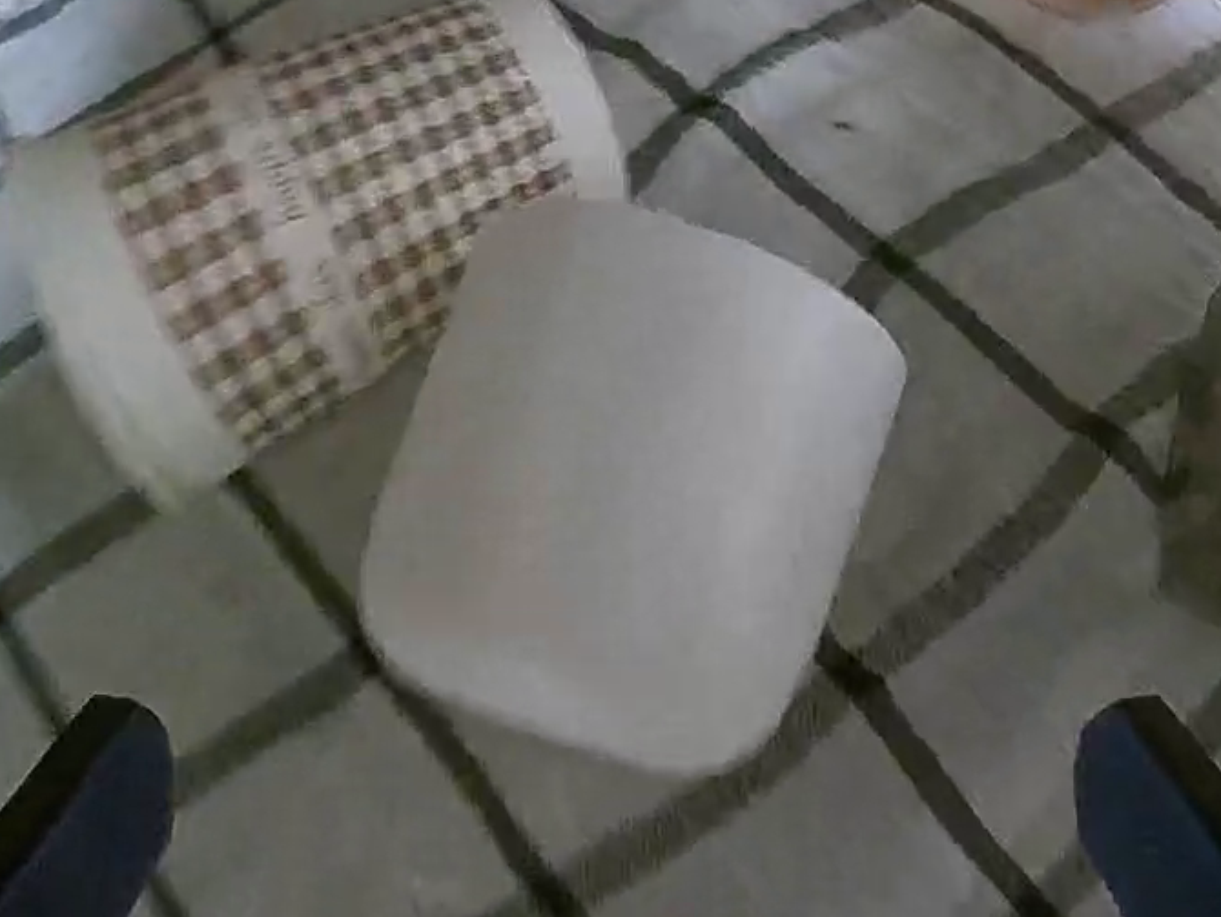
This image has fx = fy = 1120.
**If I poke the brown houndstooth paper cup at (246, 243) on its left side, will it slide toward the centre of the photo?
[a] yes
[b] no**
a

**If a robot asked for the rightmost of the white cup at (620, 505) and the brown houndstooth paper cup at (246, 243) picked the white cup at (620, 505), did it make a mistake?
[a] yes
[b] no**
b

